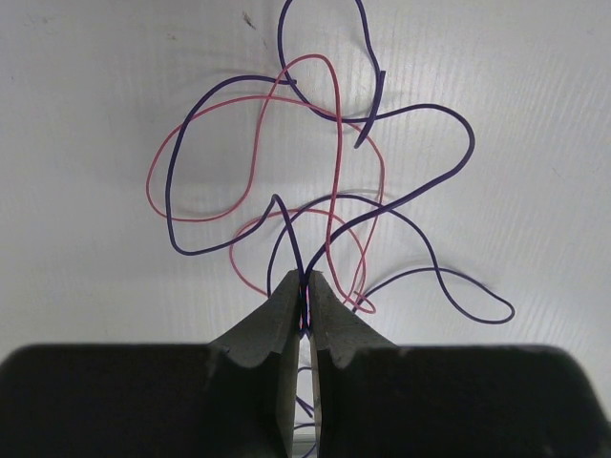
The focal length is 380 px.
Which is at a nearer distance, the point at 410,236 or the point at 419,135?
the point at 419,135

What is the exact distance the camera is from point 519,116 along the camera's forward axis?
18.6 cm

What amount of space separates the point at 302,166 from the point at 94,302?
144 millimetres

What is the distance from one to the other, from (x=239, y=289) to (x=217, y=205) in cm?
5.3

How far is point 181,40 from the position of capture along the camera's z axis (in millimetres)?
160

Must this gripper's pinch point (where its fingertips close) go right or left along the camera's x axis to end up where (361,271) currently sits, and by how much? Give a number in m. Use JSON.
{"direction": "right", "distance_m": 0.033}

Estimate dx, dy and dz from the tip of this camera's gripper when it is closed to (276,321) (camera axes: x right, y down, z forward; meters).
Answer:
(-0.006, 0.004, -0.057)

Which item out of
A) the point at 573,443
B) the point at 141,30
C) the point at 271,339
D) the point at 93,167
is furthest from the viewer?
the point at 93,167

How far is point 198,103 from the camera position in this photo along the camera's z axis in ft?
0.564

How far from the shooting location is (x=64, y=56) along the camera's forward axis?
6.26 inches

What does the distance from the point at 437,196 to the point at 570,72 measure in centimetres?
8.4

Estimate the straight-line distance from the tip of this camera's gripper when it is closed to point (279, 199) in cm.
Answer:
5.9

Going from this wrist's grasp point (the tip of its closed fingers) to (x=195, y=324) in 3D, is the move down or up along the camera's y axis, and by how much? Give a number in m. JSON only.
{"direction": "down", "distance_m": 0.038}

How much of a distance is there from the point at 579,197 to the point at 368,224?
4.77 inches

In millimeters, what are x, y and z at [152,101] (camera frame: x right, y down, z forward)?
(-71, -61, 170)

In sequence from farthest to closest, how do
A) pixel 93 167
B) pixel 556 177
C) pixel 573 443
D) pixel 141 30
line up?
pixel 556 177
pixel 93 167
pixel 141 30
pixel 573 443

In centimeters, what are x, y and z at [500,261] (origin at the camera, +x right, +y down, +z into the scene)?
(11.7, 1.6, 22.5)

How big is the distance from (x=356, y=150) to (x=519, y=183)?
0.307ft

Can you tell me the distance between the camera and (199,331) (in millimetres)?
230

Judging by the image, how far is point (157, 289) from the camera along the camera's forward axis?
0.703 ft

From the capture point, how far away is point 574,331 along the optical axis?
0.256m

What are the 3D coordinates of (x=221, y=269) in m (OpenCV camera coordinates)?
(-0.048, 0.020, 0.212)

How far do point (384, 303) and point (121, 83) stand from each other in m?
0.183

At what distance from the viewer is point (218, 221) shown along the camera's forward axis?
199 mm

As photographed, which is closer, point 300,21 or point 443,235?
point 300,21

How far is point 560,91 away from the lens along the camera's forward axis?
18.2cm

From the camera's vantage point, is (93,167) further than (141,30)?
Yes
